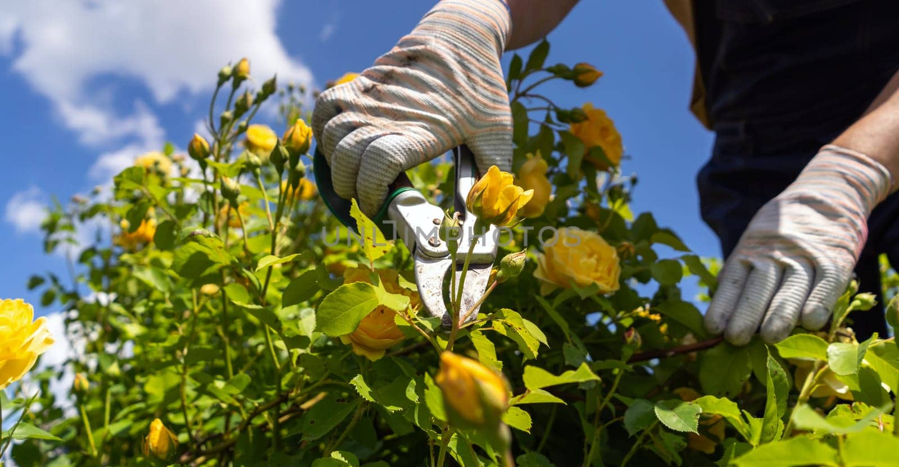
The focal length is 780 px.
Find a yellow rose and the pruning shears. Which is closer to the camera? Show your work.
Yellow rose: at (577, 261), depth ≈ 66.7 cm
Pruning shears: at (428, 237), depth ≈ 55.1 cm
Depths: 55.1 < 66.7
Closer to the camera: pruning shears
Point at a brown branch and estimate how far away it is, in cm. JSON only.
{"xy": [675, 350], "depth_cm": 69.2}
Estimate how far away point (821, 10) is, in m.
0.907
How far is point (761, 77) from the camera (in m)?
0.978
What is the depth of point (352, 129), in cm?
64.3
